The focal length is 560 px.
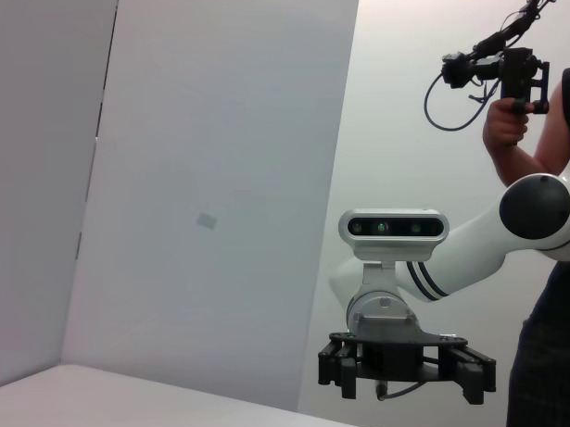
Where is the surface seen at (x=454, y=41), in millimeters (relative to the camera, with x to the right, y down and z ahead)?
(507, -517, 1721)

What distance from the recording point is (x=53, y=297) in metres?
0.87

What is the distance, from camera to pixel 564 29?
1691mm

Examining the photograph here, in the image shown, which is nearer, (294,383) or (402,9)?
(294,383)

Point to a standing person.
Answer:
[552,356]

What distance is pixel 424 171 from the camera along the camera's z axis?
171.2 cm

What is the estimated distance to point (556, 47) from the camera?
1690 millimetres

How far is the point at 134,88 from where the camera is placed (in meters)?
0.93

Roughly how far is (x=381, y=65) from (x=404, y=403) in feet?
3.37

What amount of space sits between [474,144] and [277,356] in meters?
1.06

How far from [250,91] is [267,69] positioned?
0.05 m

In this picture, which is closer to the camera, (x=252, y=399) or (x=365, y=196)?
(x=252, y=399)

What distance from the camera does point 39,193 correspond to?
2.620 feet

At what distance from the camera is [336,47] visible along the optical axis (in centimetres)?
96.4

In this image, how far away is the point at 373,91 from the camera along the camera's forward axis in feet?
5.67

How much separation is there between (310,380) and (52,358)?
983 mm

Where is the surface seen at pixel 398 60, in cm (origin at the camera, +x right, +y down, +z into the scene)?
(34.1, -46.3, 172.9)
